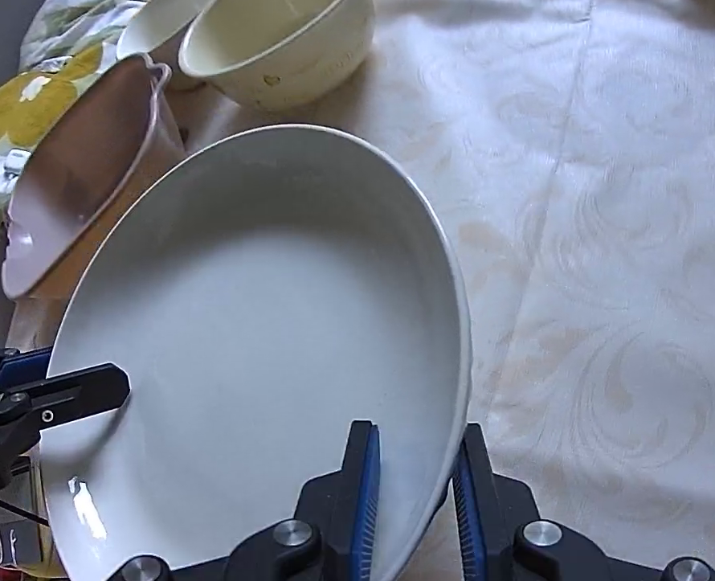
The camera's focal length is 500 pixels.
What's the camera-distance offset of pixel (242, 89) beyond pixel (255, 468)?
9.2 centimeters

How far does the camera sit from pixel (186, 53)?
24.6 centimeters

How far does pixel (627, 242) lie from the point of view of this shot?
17.0 centimeters

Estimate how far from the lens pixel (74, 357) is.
18.4 centimeters

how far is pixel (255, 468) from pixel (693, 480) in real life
14.6 centimeters

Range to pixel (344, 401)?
14.4 centimeters

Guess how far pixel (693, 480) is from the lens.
12.9 centimeters

